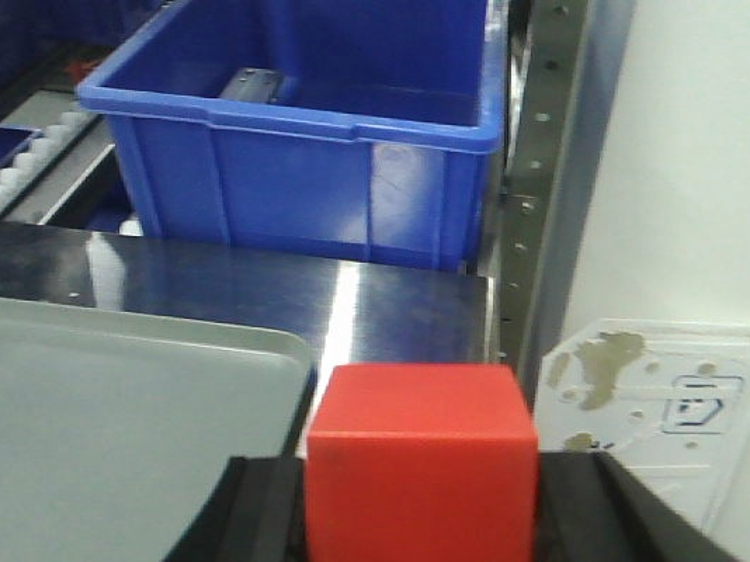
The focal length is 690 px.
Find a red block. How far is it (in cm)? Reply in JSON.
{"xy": [422, 467], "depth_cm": 9.9}
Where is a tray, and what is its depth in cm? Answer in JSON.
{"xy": [110, 417], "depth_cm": 43.7}
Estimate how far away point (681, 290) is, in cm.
86.2
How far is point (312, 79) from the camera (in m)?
0.986
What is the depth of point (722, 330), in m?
0.883
